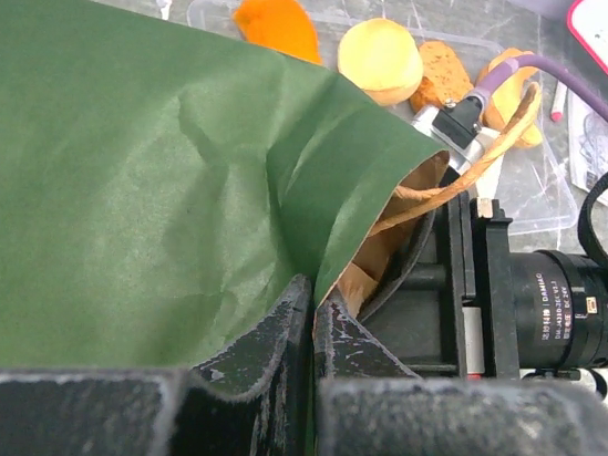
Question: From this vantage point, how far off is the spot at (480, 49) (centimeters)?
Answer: Roughly 57.7 cm.

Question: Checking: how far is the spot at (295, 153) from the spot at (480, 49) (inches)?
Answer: Roughly 19.2 in.

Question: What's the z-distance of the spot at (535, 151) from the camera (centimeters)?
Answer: Roughly 54.0 cm.

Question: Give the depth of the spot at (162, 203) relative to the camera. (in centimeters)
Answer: Roughly 20.2 cm.

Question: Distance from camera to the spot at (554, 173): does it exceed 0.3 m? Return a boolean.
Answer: True

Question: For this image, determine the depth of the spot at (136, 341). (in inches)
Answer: Roughly 7.5 in.

